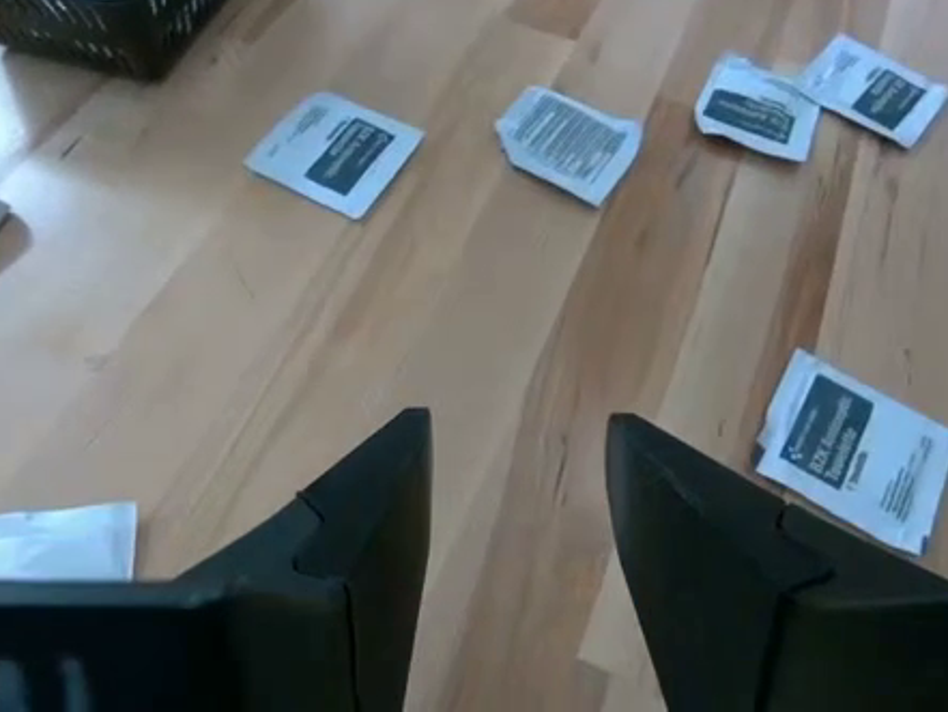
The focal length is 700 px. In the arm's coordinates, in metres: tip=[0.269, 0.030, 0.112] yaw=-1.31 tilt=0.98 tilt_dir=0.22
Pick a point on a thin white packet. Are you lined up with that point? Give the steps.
Thin white packet: at (856, 80)
Where the gripper would land, going straight down: (481, 628)
Error right in the picture ~ 0.177 m
Error up in the picture ~ 0.235 m
Picture right, in the arm's axes = (cos(yaw), sin(yaw)) = (cos(-1.31), sin(-1.31)) = (0.258, -0.966)
Picture up, in the arm's axes = (-sin(yaw), cos(yaw)) = (0.966, 0.258)
Move = error right * picture right + error up * picture up = 0.177 * (0.258, -0.966) + 0.235 * (0.966, 0.258) = (0.273, -0.110) m
Goal = tip + move = (0.269, 0.030) + (0.273, -0.110) = (0.542, -0.080) m
Distance to move = sqrt(0.273**2 + (-0.110)**2) = 0.294 m
Lined up (within 0.02 m)? 0.294 >= 0.02, so no
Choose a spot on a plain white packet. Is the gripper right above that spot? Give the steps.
Plain white packet: at (72, 543)
Where the gripper would land, going straight down: (481, 628)
Error right in the picture ~ -0.125 m
Error up in the picture ~ 0.023 m
Picture right, in the arm's axes = (cos(yaw), sin(yaw)) = (cos(-1.31), sin(-1.31)) = (0.258, -0.966)
Picture up, in the arm's axes = (-sin(yaw), cos(yaw)) = (0.966, 0.258)
Move = error right * picture right + error up * picture up = -0.125 * (0.258, -0.966) + 0.023 * (0.966, 0.258) = (-0.010, 0.127) m
Goal = tip + move = (0.269, 0.030) + (-0.010, 0.127) = (0.259, 0.157) m
Distance to move = sqrt((-0.010)**2 + 0.127**2) = 0.127 m
Lined up (within 0.02 m)? 0.127 >= 0.02, so no
